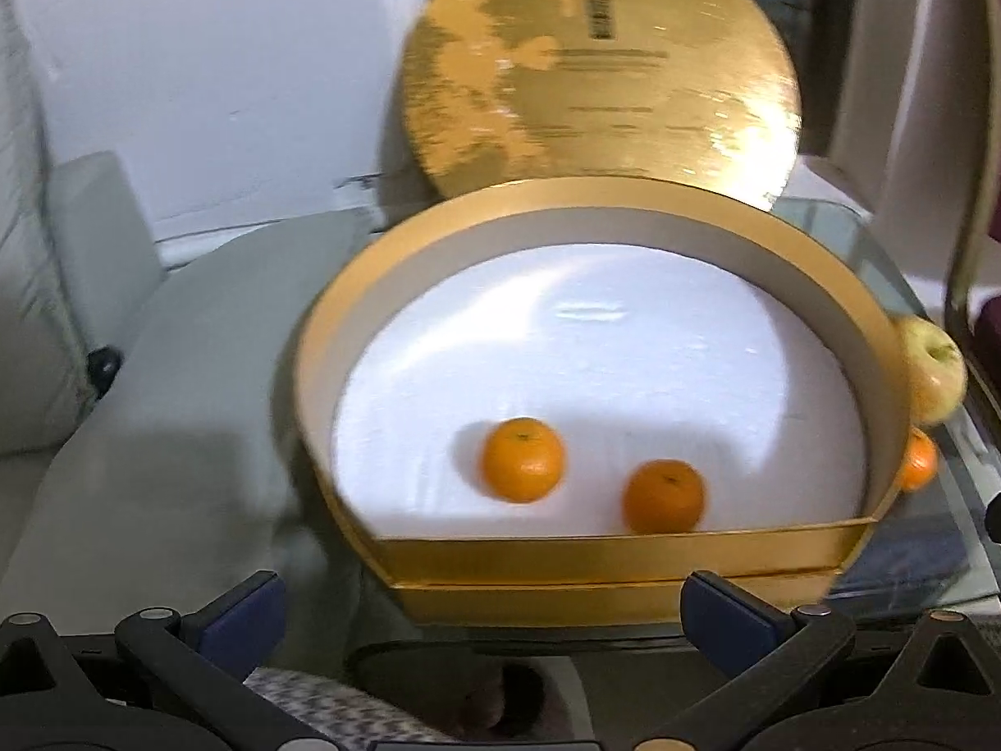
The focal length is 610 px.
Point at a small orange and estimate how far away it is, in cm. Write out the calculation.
Pixel: (521, 466)
Endpoints: (522, 418), (522, 502)
Size in pixels = 502 − 418 = 84 px
Actual size ≈ 4.5 cm
Distance from the camera = focal length × actual size ÷ size in pixels = 610 × 4.5 ÷ 84 = 32.7 cm
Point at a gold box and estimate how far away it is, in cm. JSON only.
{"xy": [603, 580], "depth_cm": 26.8}
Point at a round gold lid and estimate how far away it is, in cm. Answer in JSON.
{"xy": [575, 51], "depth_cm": 46.4}
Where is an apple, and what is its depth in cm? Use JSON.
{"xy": [935, 362], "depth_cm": 32.3}
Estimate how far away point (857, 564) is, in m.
0.314
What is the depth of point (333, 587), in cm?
36.8
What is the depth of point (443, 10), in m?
0.465
